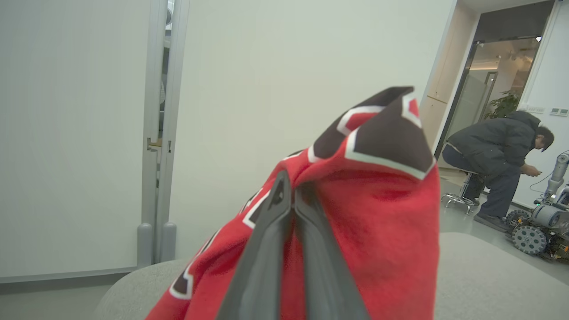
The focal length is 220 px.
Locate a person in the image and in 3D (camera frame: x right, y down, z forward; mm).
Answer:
(491, 155), at (1702, -35, 1727)

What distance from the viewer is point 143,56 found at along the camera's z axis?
0.521m

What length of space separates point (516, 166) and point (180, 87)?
2457mm

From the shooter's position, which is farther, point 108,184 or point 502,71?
point 502,71

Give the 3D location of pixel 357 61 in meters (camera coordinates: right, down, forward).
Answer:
(0.257, -0.343, 0.756)

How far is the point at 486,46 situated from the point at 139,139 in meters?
4.653

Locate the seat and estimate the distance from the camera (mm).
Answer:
[489,275], 506 mm

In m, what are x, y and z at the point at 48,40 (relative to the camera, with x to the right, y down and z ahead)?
(-0.510, -0.259, 0.438)

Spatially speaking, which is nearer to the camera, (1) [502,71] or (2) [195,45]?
(2) [195,45]

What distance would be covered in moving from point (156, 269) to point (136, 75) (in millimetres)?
451

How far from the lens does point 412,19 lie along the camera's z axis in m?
0.792

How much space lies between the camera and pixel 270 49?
2.067 ft

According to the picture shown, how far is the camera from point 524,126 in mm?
1606

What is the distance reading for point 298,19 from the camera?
24.95 inches

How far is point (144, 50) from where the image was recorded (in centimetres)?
51.8

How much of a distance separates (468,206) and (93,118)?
2852mm

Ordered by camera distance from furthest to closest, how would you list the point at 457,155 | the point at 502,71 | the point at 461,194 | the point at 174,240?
the point at 502,71, the point at 461,194, the point at 457,155, the point at 174,240

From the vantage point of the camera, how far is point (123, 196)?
599 mm

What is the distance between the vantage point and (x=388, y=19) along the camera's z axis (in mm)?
752
